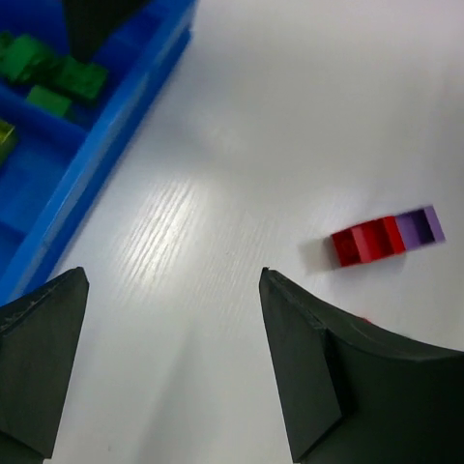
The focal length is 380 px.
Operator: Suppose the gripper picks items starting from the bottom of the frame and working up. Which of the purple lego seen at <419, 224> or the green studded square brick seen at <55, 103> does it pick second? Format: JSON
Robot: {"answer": "the green studded square brick"}
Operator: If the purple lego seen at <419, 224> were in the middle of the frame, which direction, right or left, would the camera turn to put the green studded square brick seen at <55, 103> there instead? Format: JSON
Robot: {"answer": "left"}
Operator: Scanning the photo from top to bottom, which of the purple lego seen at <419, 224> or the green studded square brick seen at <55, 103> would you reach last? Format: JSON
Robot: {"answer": "the purple lego"}
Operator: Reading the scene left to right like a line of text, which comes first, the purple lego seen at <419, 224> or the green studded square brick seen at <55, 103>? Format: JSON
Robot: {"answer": "the green studded square brick"}
